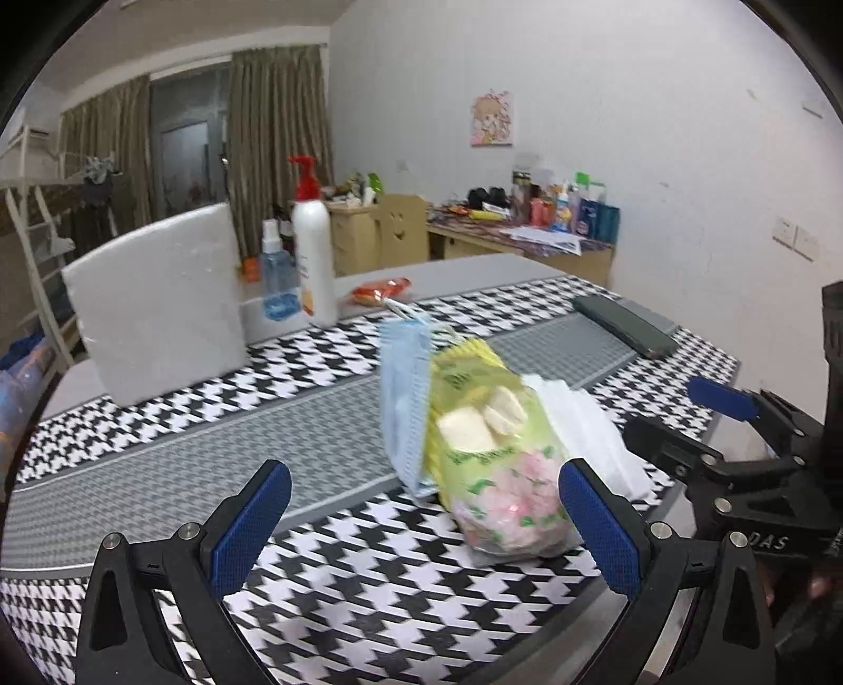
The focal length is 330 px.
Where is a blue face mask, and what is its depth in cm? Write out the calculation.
Position in the image: (402, 400)
Endpoints: (407, 490), (408, 318)
Span in the image = √((408 − 407)² + (490 − 318)²) = 172 px
Real span ≈ 9.6 cm
Distance = focal length × real span / span in the image = 330 × 9.6 / 172 = 18.4 cm
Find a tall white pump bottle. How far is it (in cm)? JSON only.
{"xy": [313, 243], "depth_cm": 31.1}
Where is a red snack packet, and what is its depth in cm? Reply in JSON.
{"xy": [382, 289], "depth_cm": 40.9}
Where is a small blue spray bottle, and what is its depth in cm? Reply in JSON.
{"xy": [276, 279], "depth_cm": 36.6}
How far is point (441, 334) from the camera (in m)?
0.353
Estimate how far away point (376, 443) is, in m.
0.219
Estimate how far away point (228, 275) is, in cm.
24.5
